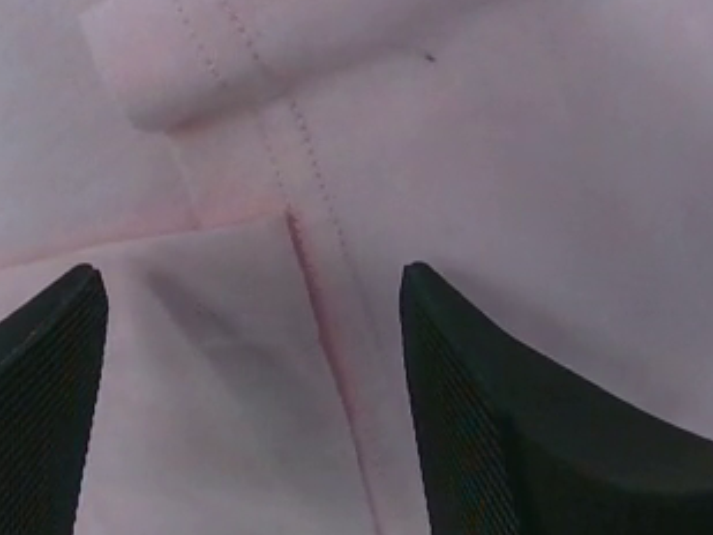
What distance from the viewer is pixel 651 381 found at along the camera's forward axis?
0.537ft

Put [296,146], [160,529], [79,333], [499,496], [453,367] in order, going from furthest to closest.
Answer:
[160,529] > [296,146] > [79,333] > [453,367] > [499,496]

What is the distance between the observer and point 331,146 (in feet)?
0.500

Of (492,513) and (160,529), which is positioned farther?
(160,529)

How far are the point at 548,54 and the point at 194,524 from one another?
0.114 meters

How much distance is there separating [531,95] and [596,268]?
32mm

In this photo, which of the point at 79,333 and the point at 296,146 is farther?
the point at 296,146

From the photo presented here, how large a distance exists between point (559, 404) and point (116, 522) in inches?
4.90

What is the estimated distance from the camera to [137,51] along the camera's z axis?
139mm

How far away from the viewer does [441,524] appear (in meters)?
0.119

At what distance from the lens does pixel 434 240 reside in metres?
0.158

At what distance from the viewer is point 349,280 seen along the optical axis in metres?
0.164

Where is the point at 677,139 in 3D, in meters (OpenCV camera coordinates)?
(0.051, -0.021, 0.147)

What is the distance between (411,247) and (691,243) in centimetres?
4.5

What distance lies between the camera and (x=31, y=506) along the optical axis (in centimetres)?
10.8

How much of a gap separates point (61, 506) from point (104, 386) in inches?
2.23

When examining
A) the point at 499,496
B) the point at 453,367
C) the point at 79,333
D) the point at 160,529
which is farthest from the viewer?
the point at 160,529

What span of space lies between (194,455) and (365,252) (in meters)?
0.055

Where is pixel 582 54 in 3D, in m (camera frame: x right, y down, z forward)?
(0.035, -0.033, 0.143)

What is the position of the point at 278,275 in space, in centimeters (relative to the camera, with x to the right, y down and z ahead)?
(-1.4, 0.1, 16.5)

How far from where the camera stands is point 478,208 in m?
0.155

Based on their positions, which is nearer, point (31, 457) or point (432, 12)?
point (31, 457)

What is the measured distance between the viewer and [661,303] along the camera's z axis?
0.518 feet
